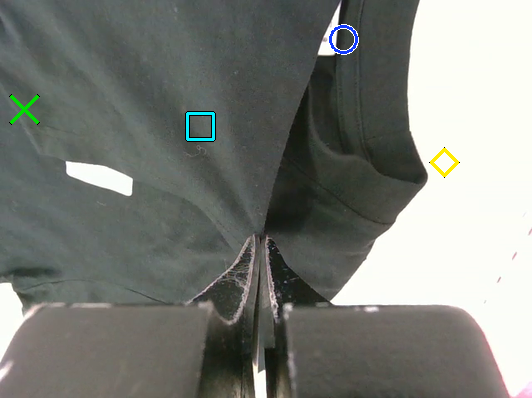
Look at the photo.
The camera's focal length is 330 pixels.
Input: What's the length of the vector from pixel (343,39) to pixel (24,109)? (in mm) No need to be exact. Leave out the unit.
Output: 194
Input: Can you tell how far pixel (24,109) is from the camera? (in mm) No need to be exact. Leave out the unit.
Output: 201
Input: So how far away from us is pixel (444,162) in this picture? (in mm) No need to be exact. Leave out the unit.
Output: 163
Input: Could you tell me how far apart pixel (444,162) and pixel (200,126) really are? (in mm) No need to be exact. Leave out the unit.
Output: 124
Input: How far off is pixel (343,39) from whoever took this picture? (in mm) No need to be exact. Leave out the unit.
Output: 145
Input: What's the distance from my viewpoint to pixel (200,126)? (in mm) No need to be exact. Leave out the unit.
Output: 164
